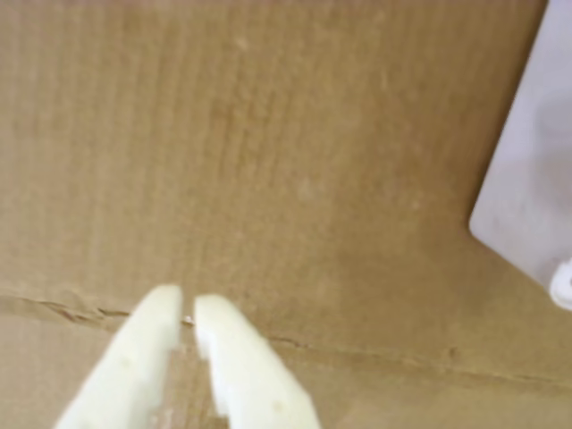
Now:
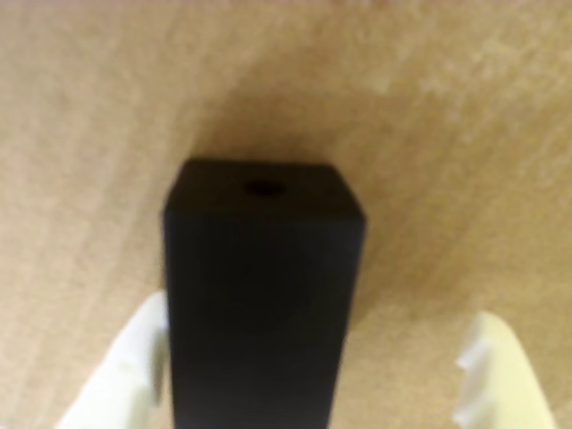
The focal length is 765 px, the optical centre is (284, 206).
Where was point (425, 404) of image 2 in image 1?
out of view
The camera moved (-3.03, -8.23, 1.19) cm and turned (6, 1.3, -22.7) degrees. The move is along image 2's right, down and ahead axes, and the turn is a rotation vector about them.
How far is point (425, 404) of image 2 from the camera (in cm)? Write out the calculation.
Same point in image 1: out of view, so can't triangulate
Estimated depth ≈ 13.6 cm
